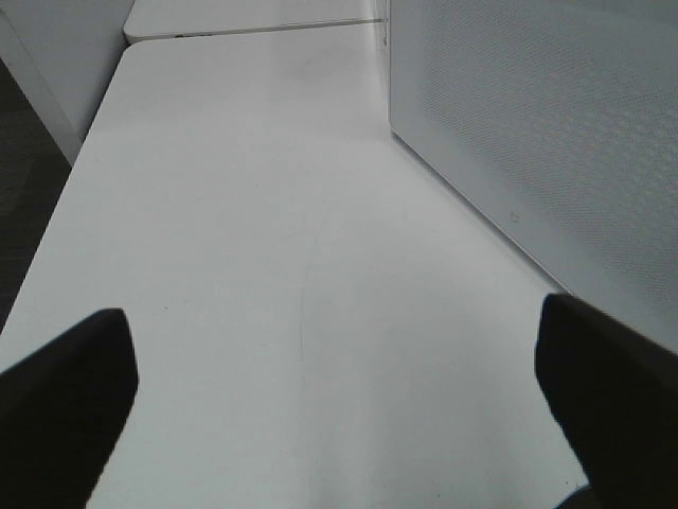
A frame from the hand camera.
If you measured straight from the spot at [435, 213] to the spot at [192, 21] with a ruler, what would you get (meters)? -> About 0.474 meters apart.
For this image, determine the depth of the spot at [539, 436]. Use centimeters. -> Close to 34.9 centimeters.
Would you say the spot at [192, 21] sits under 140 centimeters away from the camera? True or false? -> True
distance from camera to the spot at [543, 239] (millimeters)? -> Roughly 404 millimeters.
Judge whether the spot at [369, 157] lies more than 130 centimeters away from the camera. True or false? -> False
